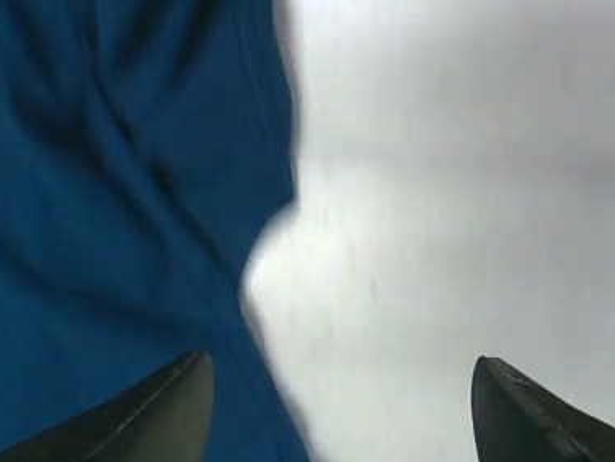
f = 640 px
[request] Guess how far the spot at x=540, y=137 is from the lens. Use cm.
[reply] 23.4 cm
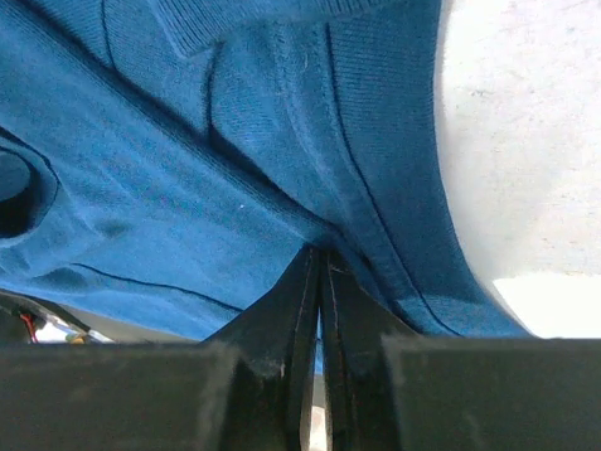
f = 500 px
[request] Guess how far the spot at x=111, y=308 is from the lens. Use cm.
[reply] 27.8 cm
